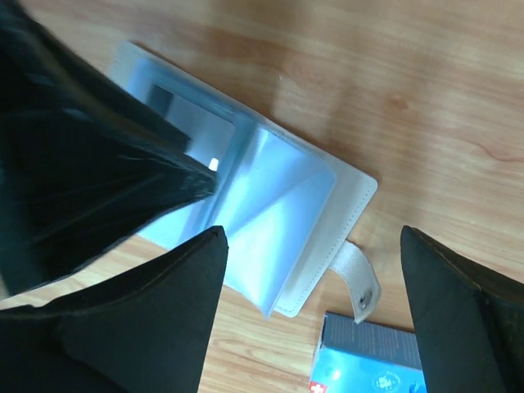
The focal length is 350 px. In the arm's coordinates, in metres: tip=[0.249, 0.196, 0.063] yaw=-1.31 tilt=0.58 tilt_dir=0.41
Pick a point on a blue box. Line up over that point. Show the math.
Blue box: pixel (366, 362)
Spot straight below the gripper: (311, 203)
Gap right in the picture ≈ 0.033 m
Gap up in the picture ≈ -0.087 m
Picture right, in the arm's axes = (cos(yaw), sin(yaw)) = (cos(-1.31), sin(-1.31)) = (0.258, -0.966)
Picture up, in the arm's axes = (-sin(yaw), cos(yaw)) = (0.966, 0.258)
Move = gap right × picture right + gap up × picture up = 0.033 × (0.258, -0.966) + (-0.087) × (0.966, 0.258) = (-0.076, -0.054) m
Target = tip + move = (0.249, 0.196) + (-0.076, -0.054) = (0.173, 0.142) m
Length of the move = √((-0.076)² + (-0.054)²) = 0.093 m
Already lined up (within 0.02 m)? 0.093 ≥ 0.02, so no
